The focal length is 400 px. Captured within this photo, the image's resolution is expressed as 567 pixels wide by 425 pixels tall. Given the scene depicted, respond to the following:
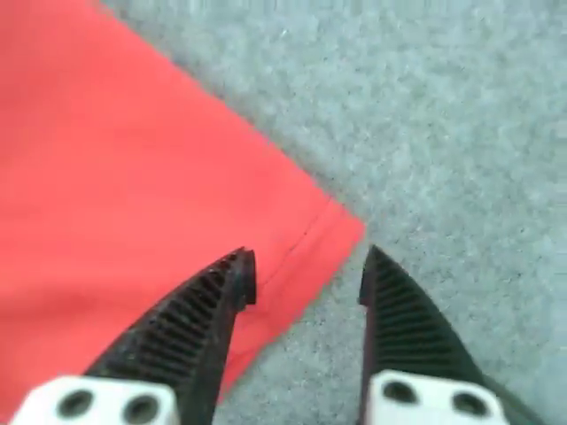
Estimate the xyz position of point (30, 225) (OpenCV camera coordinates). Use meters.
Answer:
(-0.093, 0.007, 0.152)

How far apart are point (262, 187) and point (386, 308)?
78mm

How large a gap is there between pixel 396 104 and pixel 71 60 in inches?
4.98

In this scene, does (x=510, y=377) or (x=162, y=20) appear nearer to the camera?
(x=162, y=20)

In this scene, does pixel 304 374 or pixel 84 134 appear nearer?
pixel 84 134

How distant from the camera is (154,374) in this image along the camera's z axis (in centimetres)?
8.2

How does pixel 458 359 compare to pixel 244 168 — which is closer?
pixel 458 359

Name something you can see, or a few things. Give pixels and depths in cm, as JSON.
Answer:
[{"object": "red shirt", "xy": [134, 177], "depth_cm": 15.5}]

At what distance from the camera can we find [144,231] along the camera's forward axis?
158 mm

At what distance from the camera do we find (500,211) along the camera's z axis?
0.187 m

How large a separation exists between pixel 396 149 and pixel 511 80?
0.059m

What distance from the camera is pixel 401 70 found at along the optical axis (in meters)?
0.168

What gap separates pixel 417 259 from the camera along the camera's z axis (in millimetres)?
185

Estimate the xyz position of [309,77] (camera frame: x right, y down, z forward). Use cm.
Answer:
(1.3, -5.2, 16.3)

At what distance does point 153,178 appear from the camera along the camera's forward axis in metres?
0.156

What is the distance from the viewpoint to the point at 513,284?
0.195m

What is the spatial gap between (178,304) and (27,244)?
86 millimetres

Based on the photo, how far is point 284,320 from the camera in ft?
0.571
